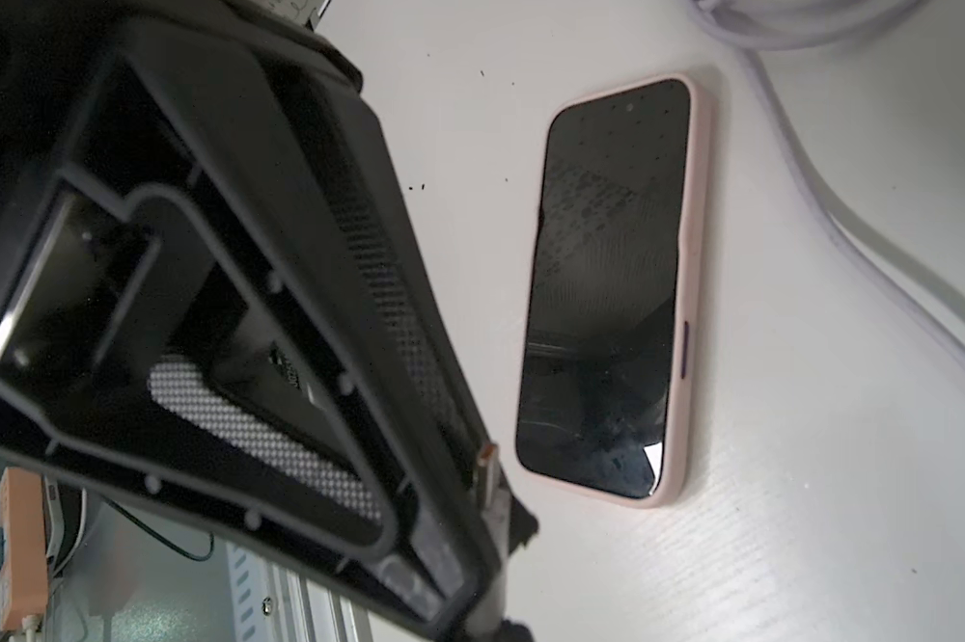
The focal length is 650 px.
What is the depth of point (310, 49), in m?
0.115
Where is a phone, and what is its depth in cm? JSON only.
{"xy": [611, 325], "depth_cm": 25.4}
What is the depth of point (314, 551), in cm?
10.1
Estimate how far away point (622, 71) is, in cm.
27.8
